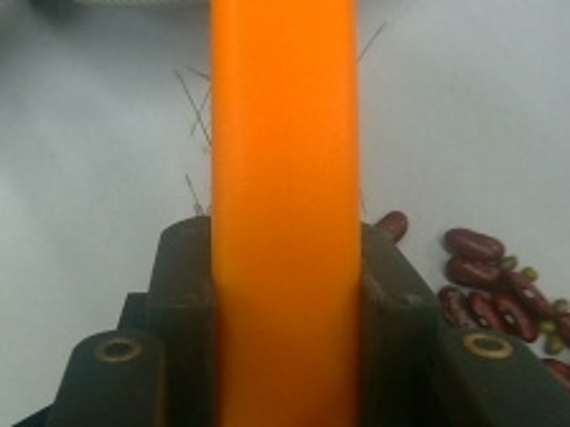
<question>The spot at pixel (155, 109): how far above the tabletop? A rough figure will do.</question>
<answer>0 millimeters</answer>
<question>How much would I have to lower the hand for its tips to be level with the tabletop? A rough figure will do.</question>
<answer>61 millimeters</answer>
